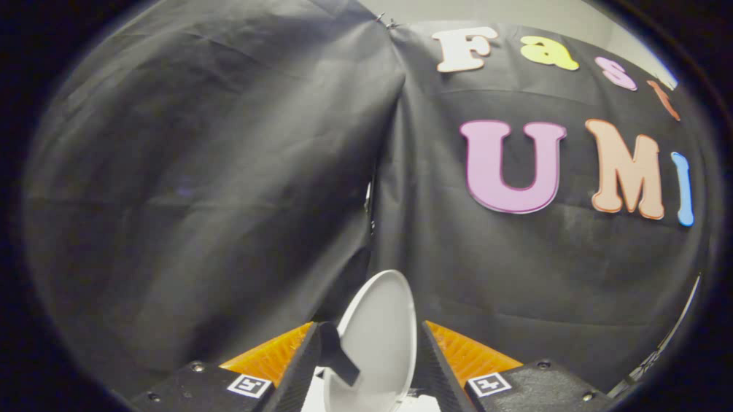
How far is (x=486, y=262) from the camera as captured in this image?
55.5cm

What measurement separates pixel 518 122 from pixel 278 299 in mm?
824

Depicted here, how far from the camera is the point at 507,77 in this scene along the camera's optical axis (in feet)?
1.882

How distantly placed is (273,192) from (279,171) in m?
0.049

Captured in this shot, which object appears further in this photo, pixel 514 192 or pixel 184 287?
pixel 514 192

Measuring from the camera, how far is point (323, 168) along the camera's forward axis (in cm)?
50.9

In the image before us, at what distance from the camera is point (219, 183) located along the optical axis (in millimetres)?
353

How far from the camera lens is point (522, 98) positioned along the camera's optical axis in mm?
550

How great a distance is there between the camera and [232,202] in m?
0.368

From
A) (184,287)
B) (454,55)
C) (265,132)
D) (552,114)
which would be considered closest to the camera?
(184,287)

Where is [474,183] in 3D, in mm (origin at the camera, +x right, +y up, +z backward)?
(304, 78, -615)

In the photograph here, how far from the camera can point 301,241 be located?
477 mm

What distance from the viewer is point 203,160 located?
33.6 centimetres

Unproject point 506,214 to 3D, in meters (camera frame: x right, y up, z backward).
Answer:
(0.378, -0.021, -0.555)

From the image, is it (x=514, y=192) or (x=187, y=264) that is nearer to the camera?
(x=187, y=264)

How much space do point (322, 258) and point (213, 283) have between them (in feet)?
0.838

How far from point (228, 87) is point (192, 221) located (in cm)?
31.5

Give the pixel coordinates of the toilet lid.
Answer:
[378, 340]
